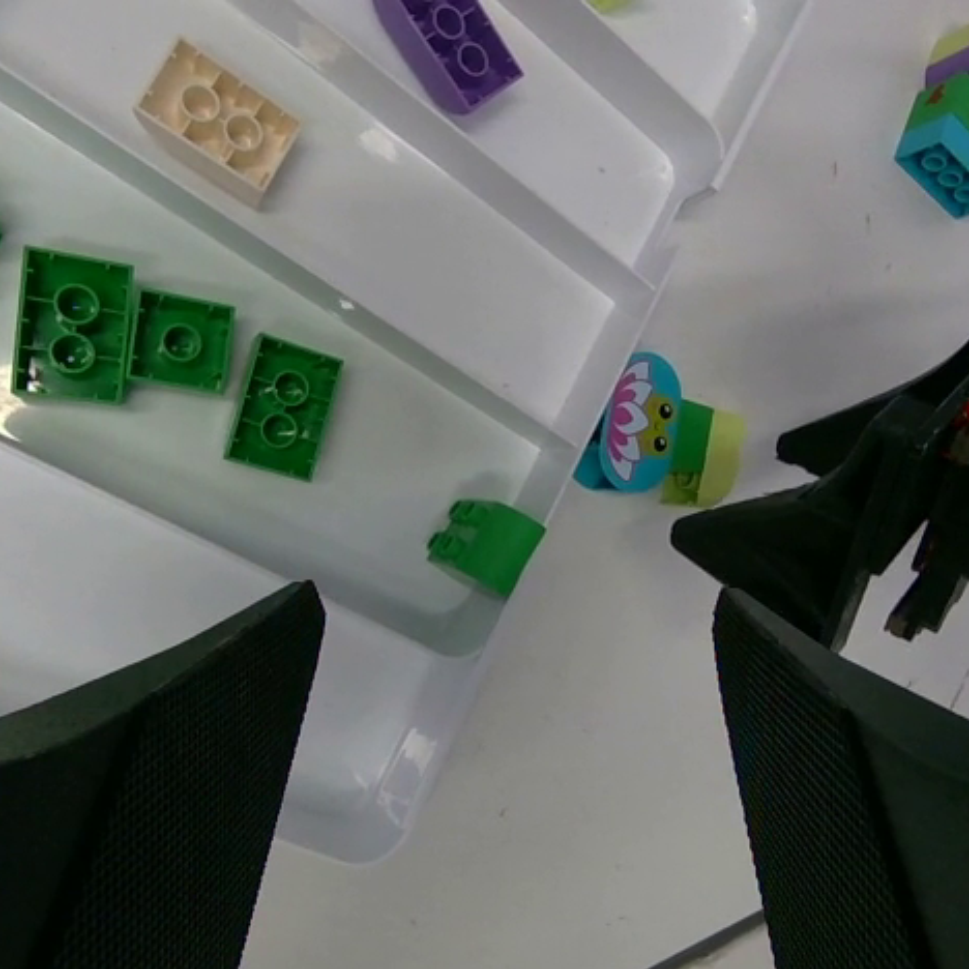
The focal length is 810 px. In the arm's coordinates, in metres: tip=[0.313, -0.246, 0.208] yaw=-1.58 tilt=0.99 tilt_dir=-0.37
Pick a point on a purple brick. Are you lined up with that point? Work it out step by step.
Purple brick: pixel (450, 42)
Going straight down, the gripper lands at: (305, 550)
Error right in the picture ≈ 0.046 m
Error up in the picture ≈ 0.202 m
Picture right, in the arm's axes = (cos(yaw), sin(yaw)) = (cos(-1.58), sin(-1.58)) = (-0.009, -1.000)
Picture up, in the arm's axes = (-sin(yaw), cos(yaw)) = (1.000, -0.009)
Move = error right · picture right + error up · picture up = 0.046 · (-0.009, -1.000) + 0.202 · (1.000, -0.009) = (0.202, -0.048) m
Goal = tip + move = (0.313, -0.246) + (0.202, -0.048) = (0.515, -0.294) m
Length of the move = √(0.202² + (-0.048)²) = 0.208 m
Lined up (within 0.02 m)? 0.208 ≥ 0.02, so no
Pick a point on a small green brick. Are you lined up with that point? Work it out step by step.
Small green brick: pixel (284, 413)
Going straight down, the gripper lands at: (305, 550)
Error right in the picture ≈ -0.011 m
Error up in the picture ≈ 0.052 m
Picture right, in the arm's axes = (cos(yaw), sin(yaw)) = (cos(-1.58), sin(-1.58)) = (-0.009, -1.000)
Picture up, in the arm's axes = (-sin(yaw), cos(yaw)) = (1.000, -0.009)
Move = error right · picture right + error up · picture up = -0.011 · (-0.009, -1.000) + 0.052 · (1.000, -0.009) = (0.052, 0.011) m
Goal = tip + move = (0.313, -0.246) + (0.052, 0.011) = (0.365, -0.235) m
Length of the move = √(0.052² + 0.011²) = 0.053 m
Lined up (within 0.02 m)? 0.053 ≥ 0.02, so no
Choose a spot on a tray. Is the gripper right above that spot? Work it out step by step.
Tray: pixel (477, 259)
Going straight down, the gripper lands at: (305, 550)
Error right in the picture ≈ 0.070 m
Error up in the picture ≈ 0.126 m
Picture right, in the arm's axes = (cos(yaw), sin(yaw)) = (cos(-1.58), sin(-1.58)) = (-0.009, -1.000)
Picture up, in the arm's axes = (-sin(yaw), cos(yaw)) = (1.000, -0.009)
Move = error right · picture right + error up · picture up = 0.070 · (-0.009, -1.000) + 0.126 · (1.000, -0.009) = (0.125, -0.071) m
Goal = tip + move = (0.313, -0.246) + (0.125, -0.071) = (0.438, -0.317) m
Length of the move = √(0.125² + (-0.071)²) = 0.144 m
Lined up (within 0.02 m)? 0.144 ≥ 0.02, so no
